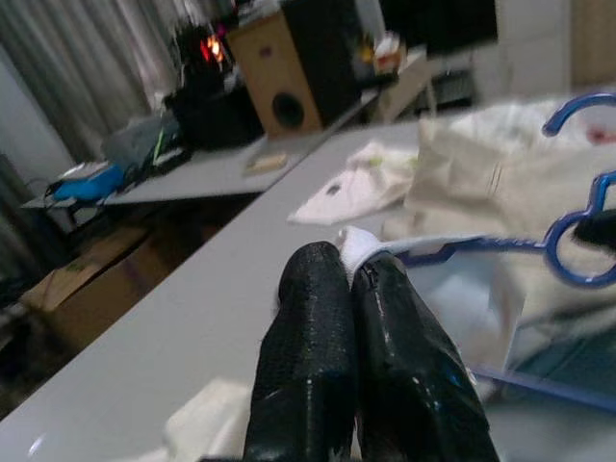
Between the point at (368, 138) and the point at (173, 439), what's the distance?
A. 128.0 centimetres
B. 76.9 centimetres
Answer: B. 76.9 centimetres
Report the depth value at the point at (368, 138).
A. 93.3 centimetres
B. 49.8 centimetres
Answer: A. 93.3 centimetres
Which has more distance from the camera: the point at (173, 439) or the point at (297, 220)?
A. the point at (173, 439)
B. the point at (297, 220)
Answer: B. the point at (297, 220)
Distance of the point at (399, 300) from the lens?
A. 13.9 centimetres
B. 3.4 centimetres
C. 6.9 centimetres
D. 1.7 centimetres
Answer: C. 6.9 centimetres
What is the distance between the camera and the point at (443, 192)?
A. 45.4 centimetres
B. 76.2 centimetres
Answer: A. 45.4 centimetres
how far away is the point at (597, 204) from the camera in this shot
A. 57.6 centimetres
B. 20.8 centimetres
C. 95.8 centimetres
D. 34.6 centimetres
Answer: B. 20.8 centimetres
